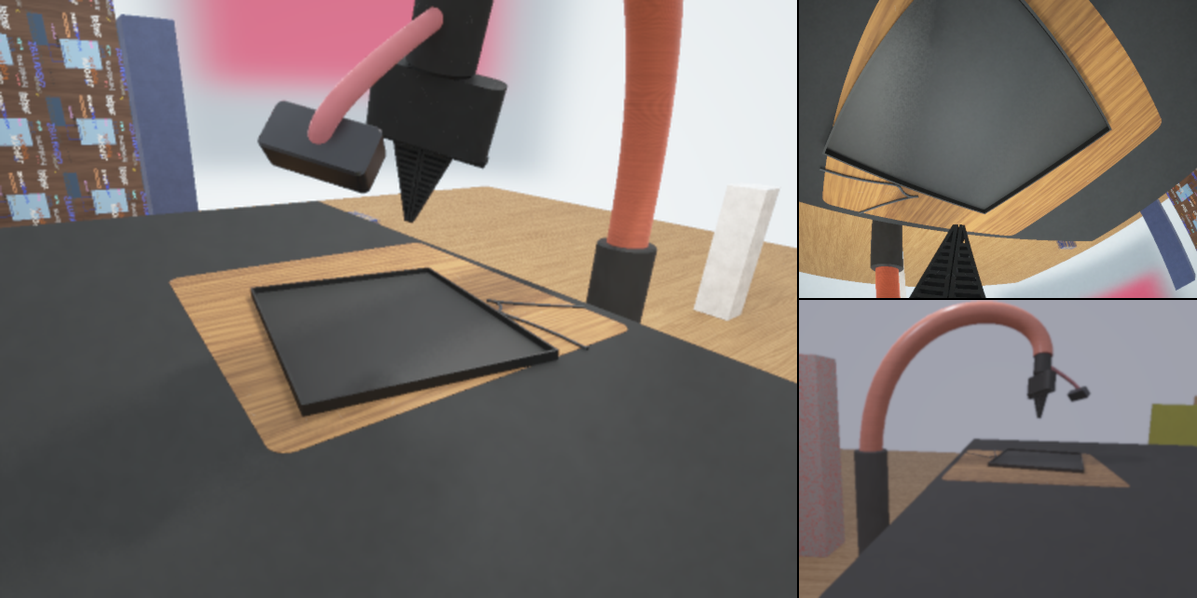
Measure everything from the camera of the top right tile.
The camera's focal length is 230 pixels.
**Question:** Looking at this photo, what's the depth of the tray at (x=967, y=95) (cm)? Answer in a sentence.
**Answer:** From the viewpoint of this photo, the tray at (x=967, y=95) is 20.5 centimeters away.

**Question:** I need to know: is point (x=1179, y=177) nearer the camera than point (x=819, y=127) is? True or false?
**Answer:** false

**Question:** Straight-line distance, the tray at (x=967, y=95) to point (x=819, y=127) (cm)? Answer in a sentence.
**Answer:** The tray at (x=967, y=95) and point (x=819, y=127) are 16.1 centimeters apart.

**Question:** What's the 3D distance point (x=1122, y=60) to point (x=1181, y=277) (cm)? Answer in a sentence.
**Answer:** The real-world distance between point (x=1122, y=60) and point (x=1181, y=277) is approximately 278.9 centimeters.

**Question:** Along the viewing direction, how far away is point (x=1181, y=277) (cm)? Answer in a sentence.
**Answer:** By my estimate, point (x=1181, y=277) is 160.7 centimeters from the camera.

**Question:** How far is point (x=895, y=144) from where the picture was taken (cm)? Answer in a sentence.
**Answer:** From the lens, point (x=895, y=144) is about 22.5 centimeters away.

